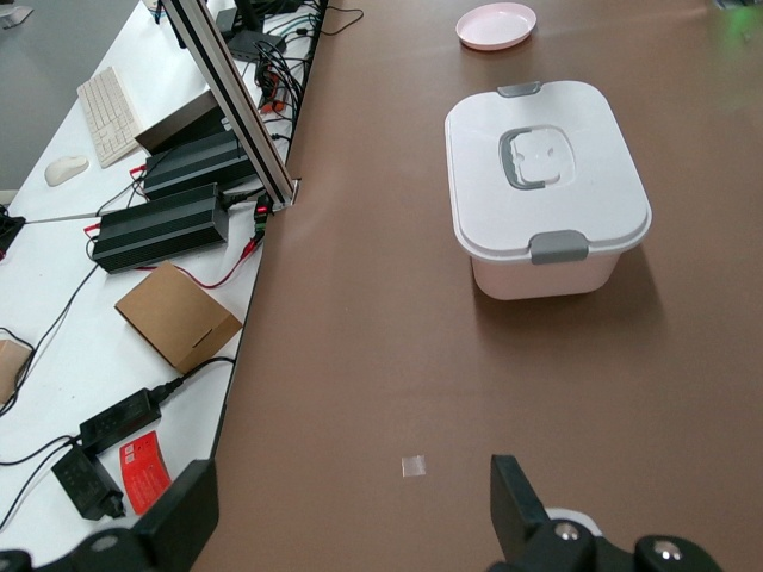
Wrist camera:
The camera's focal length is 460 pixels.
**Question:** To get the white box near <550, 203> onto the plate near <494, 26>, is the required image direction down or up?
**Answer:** Up

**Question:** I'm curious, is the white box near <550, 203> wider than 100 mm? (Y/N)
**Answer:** Y

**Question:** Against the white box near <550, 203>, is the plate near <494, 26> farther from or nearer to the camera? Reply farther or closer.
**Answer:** Farther

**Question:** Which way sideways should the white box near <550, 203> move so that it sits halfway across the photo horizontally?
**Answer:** Left

